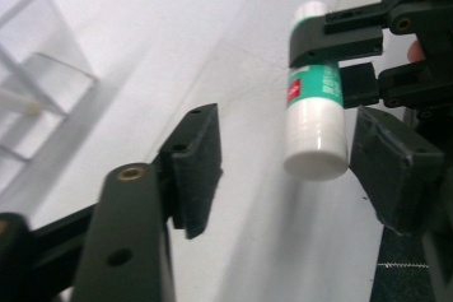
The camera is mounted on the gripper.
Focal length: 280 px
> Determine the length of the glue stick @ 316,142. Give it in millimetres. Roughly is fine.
50 mm.
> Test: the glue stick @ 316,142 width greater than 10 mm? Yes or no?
Yes.
